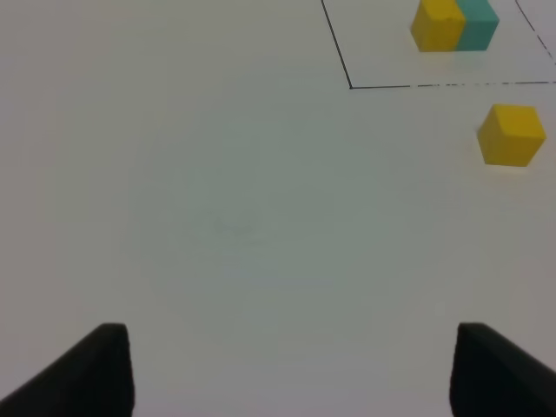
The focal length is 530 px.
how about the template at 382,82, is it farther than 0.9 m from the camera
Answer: no
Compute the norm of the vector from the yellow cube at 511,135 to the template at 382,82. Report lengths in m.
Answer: 0.145 m
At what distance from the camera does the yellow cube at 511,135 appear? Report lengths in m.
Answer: 0.467 m
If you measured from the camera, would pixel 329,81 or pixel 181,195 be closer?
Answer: pixel 181,195
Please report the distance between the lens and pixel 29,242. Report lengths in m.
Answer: 0.410 m
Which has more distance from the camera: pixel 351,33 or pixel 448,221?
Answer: pixel 351,33
